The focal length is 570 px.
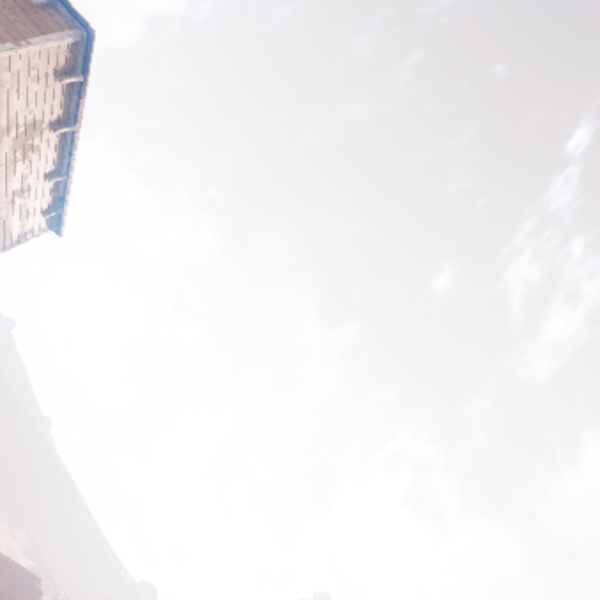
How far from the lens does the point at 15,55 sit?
38.2 ft

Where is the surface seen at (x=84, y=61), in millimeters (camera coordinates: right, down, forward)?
(-5041, -5740, 12968)

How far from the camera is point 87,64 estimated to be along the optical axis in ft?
42.4

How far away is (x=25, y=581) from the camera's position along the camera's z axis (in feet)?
240

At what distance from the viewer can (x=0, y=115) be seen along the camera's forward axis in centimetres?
1291

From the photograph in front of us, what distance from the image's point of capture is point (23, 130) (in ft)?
45.4

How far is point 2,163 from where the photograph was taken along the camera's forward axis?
14.4 metres

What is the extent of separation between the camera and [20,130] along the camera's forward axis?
541 inches

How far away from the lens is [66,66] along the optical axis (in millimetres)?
12854

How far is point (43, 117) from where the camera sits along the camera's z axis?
13.9 meters
